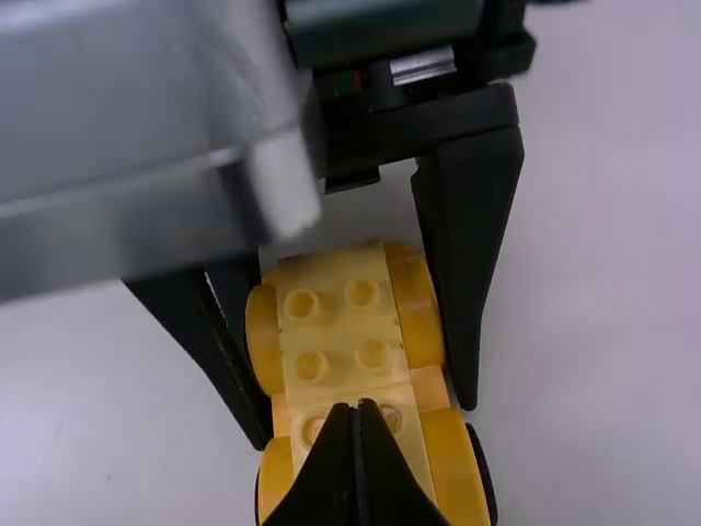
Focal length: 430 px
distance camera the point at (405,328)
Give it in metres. 0.11 m
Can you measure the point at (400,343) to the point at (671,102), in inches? 6 in
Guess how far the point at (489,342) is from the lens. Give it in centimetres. 14 cm
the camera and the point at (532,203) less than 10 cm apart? no
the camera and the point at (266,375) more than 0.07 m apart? yes
